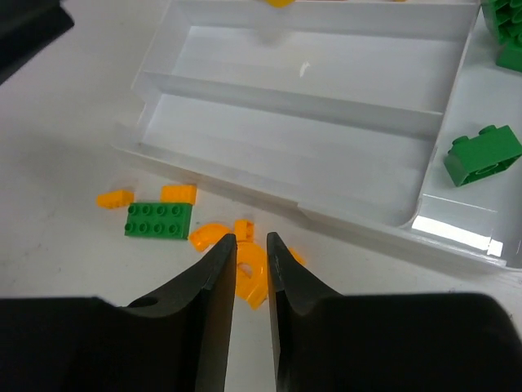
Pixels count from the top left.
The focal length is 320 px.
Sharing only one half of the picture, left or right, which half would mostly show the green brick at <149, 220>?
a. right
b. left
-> b
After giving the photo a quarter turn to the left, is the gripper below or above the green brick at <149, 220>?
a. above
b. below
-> a
